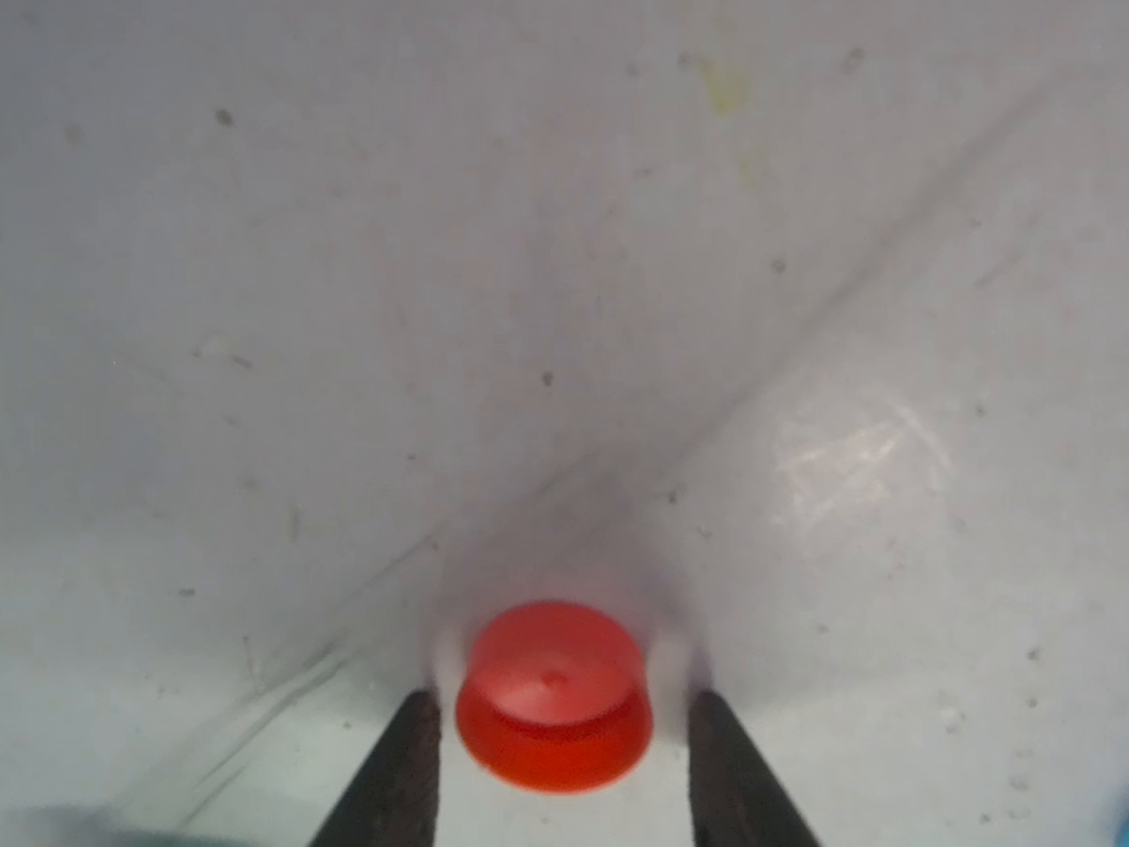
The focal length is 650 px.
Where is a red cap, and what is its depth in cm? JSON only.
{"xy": [556, 721], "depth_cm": 9.2}
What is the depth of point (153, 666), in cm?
9.6
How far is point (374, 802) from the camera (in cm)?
7.2
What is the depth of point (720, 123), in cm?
6.4
